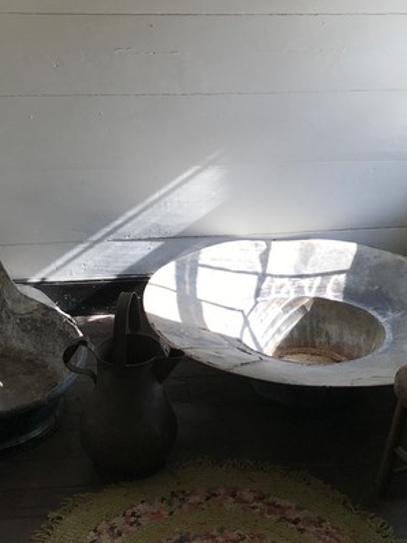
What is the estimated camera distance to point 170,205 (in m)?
3.31

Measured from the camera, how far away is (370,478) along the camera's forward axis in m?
2.57

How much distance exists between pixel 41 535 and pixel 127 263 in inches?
49.9

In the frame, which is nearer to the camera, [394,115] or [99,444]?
[99,444]

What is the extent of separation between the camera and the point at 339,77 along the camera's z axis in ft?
10.4

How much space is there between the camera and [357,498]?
2482mm

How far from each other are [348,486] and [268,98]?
1.39m

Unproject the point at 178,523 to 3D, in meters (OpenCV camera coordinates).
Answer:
(-0.07, 0.65, 2.38)

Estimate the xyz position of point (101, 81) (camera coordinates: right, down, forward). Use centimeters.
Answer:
(-36, -67, 306)

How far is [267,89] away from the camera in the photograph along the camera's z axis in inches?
124

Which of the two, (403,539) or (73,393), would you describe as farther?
(73,393)

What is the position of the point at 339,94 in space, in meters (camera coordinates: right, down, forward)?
(0.50, -0.65, 3.20)

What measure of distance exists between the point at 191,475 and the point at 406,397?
2.26ft

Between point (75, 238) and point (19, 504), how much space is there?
44.8 inches

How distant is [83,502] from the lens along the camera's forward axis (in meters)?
2.46

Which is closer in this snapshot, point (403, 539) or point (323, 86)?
point (403, 539)

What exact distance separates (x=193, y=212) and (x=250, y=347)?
27.7 inches

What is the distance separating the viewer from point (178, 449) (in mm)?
2665

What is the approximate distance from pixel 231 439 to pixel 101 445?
0.44m

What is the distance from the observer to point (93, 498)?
247 centimetres

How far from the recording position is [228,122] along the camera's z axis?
3188 mm
